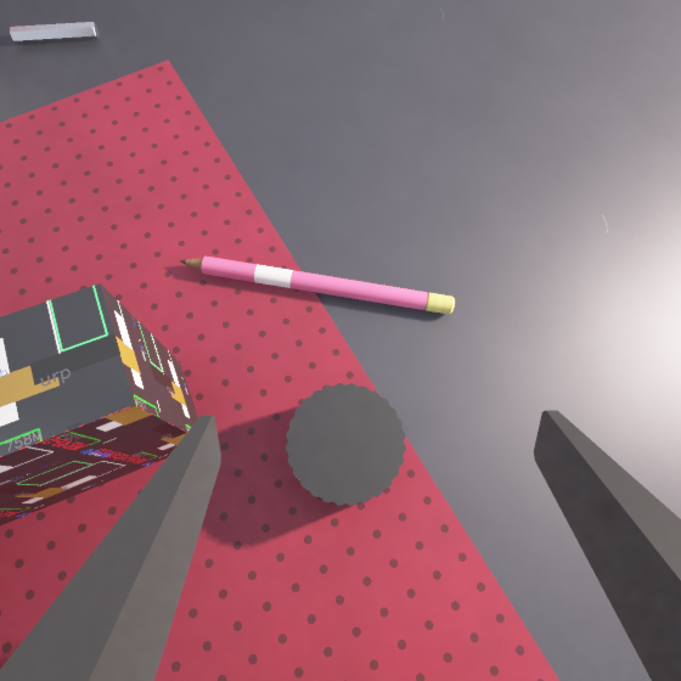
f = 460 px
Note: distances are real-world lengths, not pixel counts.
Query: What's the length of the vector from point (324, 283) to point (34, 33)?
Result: ~249mm
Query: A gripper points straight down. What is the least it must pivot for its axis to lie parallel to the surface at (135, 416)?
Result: ~0°
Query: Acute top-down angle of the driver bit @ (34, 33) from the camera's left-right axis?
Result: ~8°
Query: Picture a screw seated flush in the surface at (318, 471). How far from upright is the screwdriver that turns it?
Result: ~0°
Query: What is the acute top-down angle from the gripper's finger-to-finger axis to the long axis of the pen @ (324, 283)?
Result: ~10°
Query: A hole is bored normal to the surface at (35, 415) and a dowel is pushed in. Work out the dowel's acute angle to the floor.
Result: ~90°
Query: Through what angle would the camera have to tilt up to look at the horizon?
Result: ~70°
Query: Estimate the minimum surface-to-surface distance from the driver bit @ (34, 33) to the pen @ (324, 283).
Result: ~175mm
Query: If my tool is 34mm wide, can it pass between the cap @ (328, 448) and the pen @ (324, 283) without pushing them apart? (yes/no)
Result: Yes
